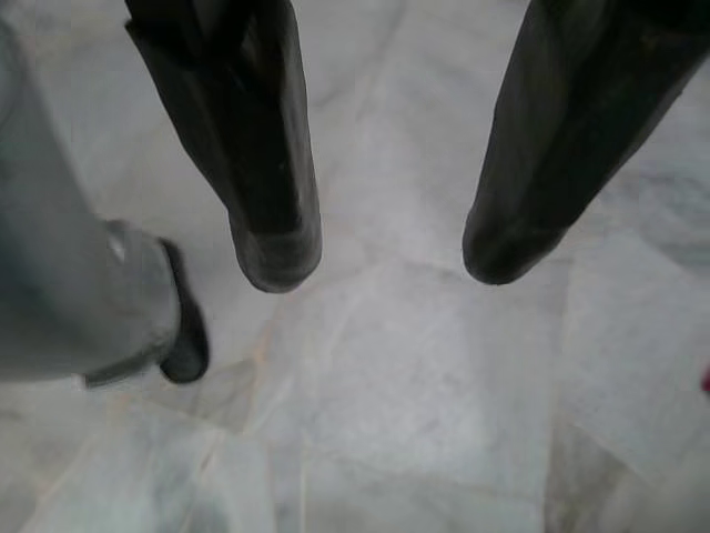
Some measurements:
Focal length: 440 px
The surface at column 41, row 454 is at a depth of 53.6 cm.
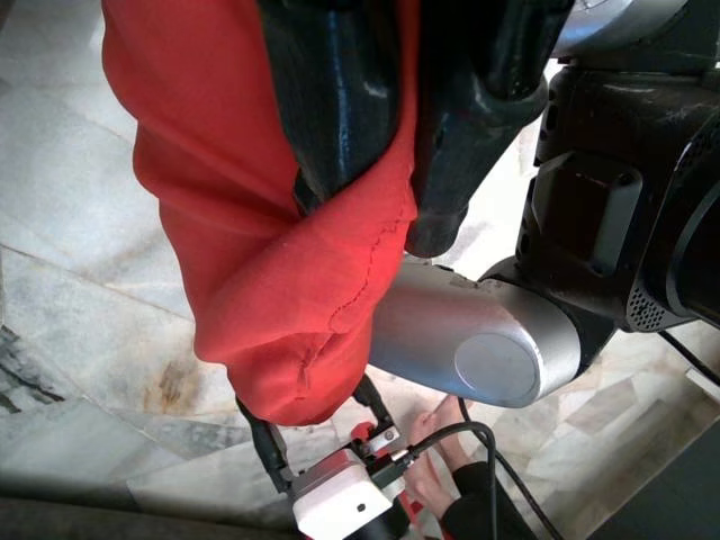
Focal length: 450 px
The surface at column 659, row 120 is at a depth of 17.8 cm.
